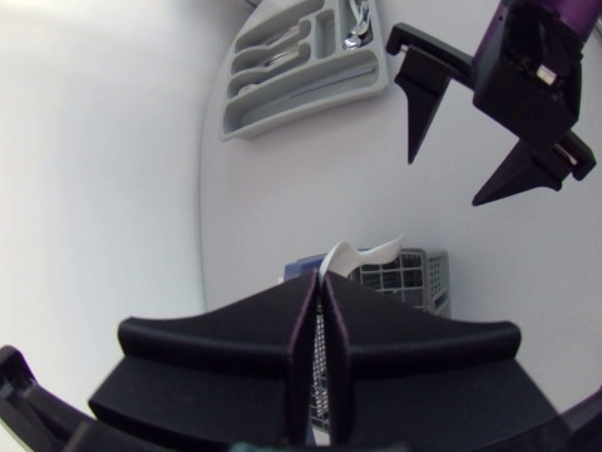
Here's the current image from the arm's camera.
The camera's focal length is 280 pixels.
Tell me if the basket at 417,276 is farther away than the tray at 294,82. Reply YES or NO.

NO

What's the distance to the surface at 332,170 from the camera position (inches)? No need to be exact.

Approx. 17 inches

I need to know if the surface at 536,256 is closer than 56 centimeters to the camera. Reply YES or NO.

YES

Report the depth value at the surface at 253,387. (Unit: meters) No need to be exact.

Approx. 0.04 meters

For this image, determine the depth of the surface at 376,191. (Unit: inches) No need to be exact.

Approx. 15 inches

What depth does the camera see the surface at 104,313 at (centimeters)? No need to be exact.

Approx. 47 centimeters

